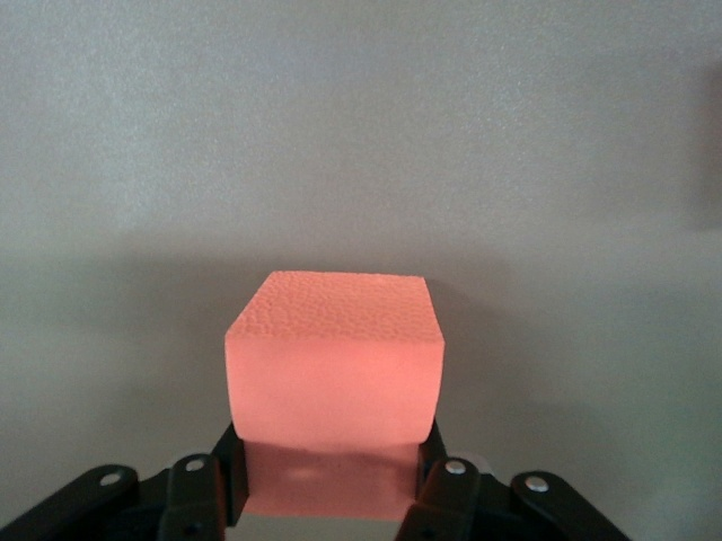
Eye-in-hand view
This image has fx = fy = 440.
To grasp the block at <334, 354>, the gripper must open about 2.4 inches.
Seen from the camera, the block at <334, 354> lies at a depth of 4.9 inches.
